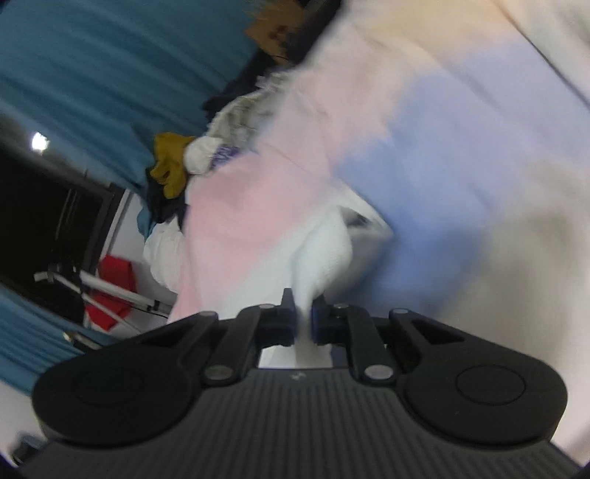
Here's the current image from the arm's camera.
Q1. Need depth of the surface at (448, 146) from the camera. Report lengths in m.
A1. about 0.212 meters

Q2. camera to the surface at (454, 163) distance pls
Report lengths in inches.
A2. about 8.0 inches

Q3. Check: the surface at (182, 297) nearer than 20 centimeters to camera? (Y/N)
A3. N

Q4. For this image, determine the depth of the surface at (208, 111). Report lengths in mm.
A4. about 1132 millimeters

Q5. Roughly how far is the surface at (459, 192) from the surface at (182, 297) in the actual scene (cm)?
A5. about 47.0 centimeters

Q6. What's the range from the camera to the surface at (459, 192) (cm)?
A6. about 19.0 centimeters

